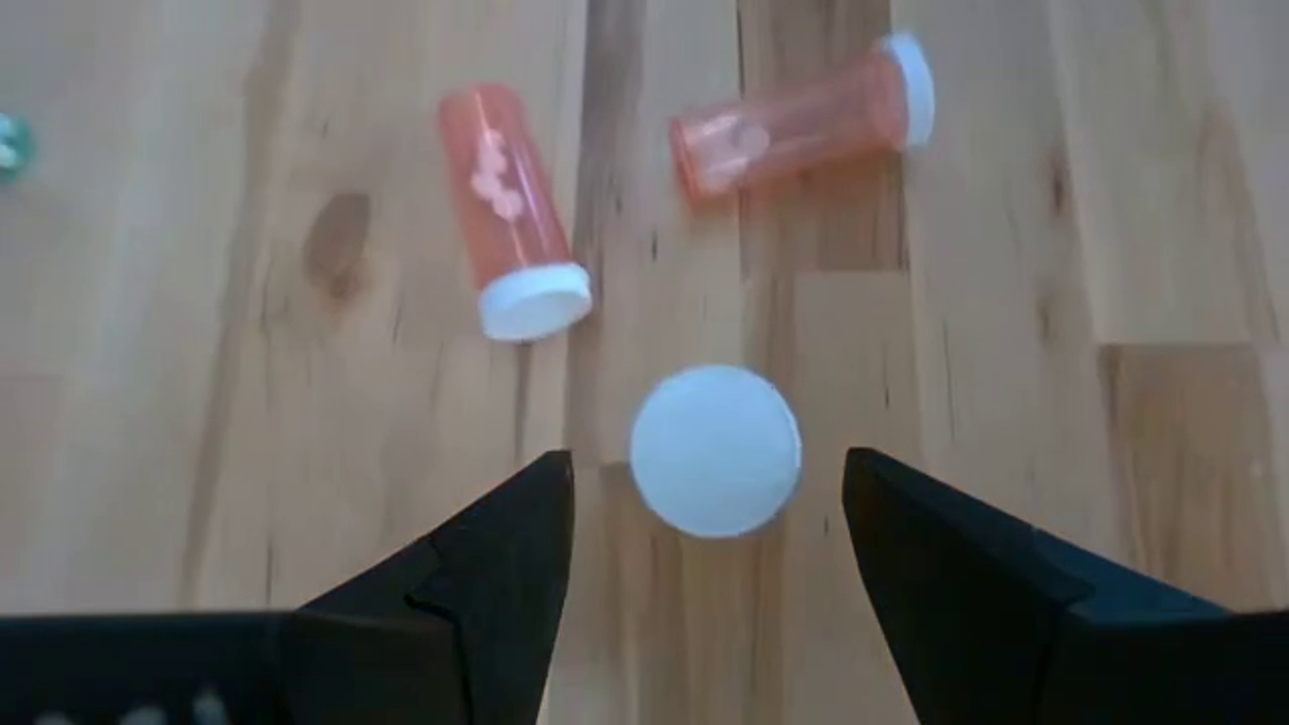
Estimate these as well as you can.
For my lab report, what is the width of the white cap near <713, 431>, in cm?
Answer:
2.6
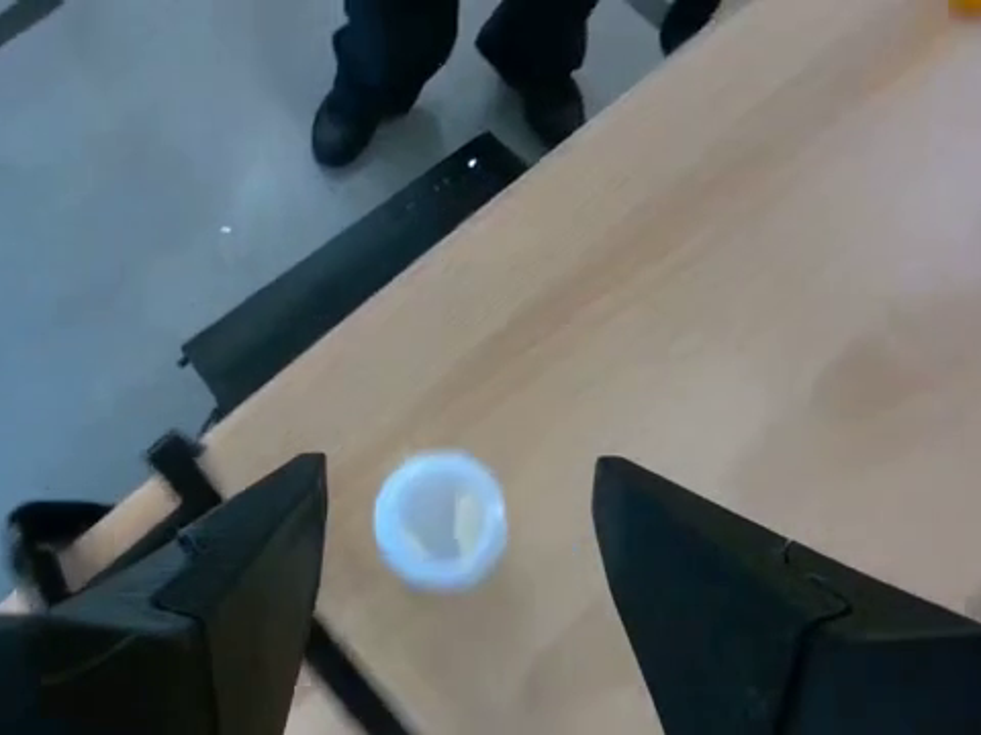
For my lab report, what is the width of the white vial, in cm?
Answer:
4.0
